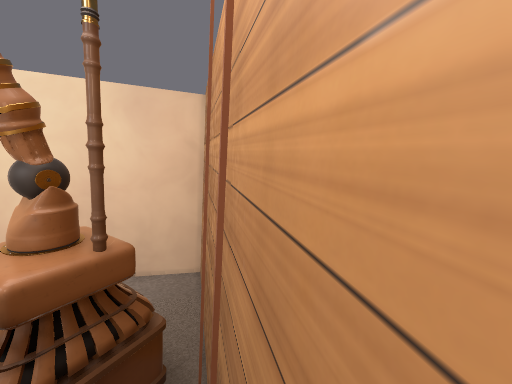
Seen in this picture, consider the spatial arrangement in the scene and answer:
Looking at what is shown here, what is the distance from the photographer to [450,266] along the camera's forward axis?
8.2 cm

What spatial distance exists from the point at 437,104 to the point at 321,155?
0.08 meters

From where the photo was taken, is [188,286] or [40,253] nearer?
[40,253]

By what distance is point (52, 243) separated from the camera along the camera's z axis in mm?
723

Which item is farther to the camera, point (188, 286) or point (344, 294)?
point (188, 286)

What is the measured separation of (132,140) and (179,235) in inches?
32.85

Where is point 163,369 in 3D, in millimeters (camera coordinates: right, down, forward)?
(-410, 786, 1013)

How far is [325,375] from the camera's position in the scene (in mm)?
154

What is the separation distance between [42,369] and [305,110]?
96.4 centimetres

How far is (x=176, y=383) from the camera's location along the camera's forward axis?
3.440 ft

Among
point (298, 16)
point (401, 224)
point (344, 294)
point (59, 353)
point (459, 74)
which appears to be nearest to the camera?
point (459, 74)

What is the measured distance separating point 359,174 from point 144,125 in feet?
6.24

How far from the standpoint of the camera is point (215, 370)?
27.9 cm

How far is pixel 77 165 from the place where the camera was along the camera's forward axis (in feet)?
5.44

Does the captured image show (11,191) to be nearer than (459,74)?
No

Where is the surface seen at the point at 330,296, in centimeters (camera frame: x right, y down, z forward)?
(4.9, 6.9, 15.1)

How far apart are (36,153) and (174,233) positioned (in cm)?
131.1

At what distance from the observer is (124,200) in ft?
5.83

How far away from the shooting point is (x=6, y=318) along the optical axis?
56.1cm

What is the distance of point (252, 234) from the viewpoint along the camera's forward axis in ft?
1.13

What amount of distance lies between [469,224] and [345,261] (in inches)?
2.77

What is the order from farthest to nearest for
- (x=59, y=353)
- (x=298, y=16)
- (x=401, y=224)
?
(x=59, y=353)
(x=298, y=16)
(x=401, y=224)

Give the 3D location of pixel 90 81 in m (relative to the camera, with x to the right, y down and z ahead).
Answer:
(-0.483, -0.322, 0.667)
